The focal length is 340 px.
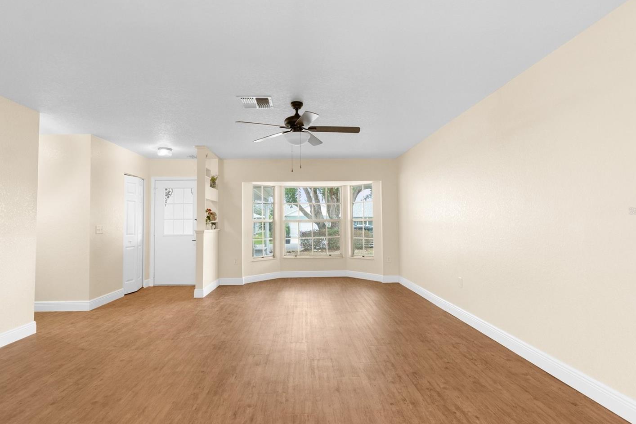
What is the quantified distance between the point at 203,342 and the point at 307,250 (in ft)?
14.5

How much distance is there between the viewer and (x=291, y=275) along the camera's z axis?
7665 millimetres

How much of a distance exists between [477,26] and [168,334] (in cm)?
409

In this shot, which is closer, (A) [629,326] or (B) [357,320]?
(A) [629,326]

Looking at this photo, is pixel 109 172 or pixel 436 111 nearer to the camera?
pixel 436 111

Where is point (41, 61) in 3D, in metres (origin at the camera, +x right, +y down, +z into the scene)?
(-2.25, -1.22, 2.73)

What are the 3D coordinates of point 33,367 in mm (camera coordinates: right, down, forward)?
(-2491, 1360, 2958)

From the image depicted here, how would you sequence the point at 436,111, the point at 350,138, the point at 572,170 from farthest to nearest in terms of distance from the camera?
1. the point at 350,138
2. the point at 436,111
3. the point at 572,170

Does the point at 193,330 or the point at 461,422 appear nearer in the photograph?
the point at 461,422

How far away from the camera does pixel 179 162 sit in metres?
6.85

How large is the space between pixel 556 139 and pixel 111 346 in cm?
447

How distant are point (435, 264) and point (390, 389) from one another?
3020mm

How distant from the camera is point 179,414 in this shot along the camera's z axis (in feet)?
7.29

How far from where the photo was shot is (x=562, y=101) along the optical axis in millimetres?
2702

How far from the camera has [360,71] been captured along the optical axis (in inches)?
118

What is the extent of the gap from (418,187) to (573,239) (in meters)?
3.40

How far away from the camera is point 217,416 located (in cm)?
221

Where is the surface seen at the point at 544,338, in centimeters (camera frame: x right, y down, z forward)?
(186, 104, 287)

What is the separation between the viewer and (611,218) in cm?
230

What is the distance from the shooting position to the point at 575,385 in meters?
2.56

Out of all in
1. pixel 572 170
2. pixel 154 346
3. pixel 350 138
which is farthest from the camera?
pixel 350 138

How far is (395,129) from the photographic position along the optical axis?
492 cm

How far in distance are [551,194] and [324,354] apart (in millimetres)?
2378
